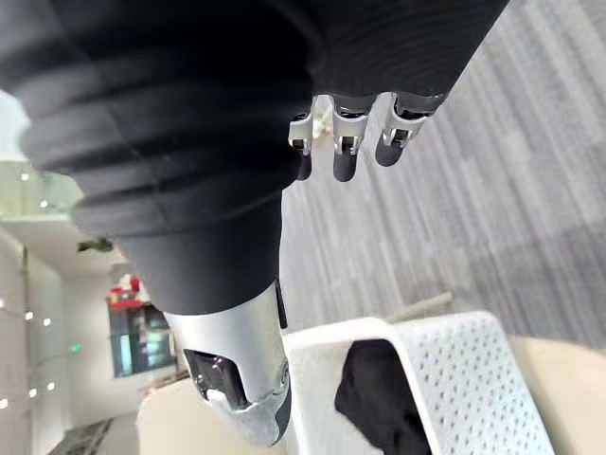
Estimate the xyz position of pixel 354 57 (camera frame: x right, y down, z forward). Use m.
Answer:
(0.014, -0.043, 0.068)

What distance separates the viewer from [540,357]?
0.786 feet

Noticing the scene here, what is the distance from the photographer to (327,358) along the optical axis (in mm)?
409

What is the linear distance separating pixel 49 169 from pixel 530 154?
0.769 m

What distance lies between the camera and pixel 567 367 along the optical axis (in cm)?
22.4

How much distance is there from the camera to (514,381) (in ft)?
0.757

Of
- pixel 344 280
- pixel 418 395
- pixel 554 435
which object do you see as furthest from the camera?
pixel 344 280

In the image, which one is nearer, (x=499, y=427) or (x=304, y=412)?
(x=499, y=427)

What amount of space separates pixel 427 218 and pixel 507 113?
30.2cm

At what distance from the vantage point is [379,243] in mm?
978

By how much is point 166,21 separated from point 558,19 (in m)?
0.797

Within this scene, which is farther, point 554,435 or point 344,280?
point 344,280

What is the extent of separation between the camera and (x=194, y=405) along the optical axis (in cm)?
41.2

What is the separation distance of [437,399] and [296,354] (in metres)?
0.238

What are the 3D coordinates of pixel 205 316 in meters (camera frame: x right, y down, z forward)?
(-0.020, 0.017, 0.063)

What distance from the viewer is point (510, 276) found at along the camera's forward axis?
25.30 inches

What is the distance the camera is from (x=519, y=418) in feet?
0.719

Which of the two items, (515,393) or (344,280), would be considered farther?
(344,280)

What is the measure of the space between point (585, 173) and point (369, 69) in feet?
2.232

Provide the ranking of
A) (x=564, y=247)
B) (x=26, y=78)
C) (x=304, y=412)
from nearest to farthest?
(x=26, y=78)
(x=304, y=412)
(x=564, y=247)

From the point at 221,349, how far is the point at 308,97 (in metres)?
0.061

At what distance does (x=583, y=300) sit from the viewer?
535 mm

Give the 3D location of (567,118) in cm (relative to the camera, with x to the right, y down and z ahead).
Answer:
(50.8, -22.6, 53.0)
